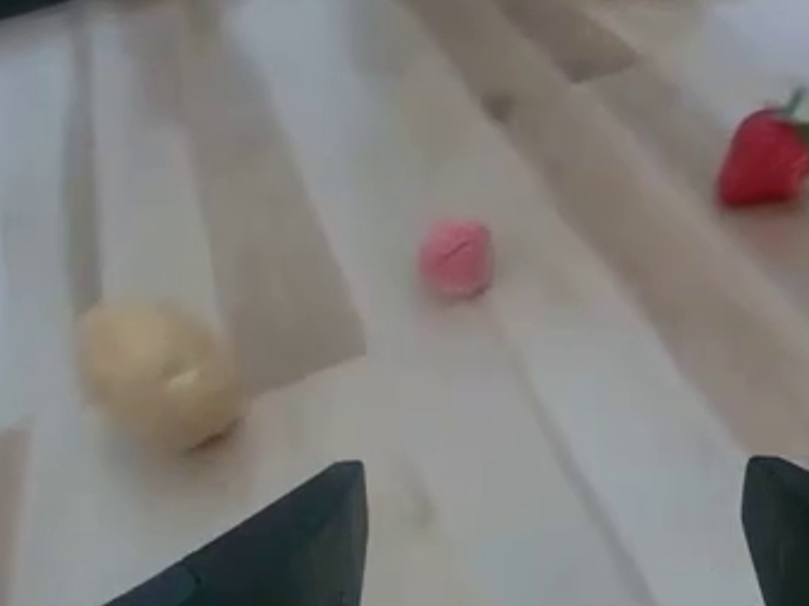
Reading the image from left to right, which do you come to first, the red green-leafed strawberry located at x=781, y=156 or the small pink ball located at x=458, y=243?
The small pink ball
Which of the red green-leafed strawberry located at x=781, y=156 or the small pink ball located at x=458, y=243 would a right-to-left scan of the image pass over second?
The small pink ball
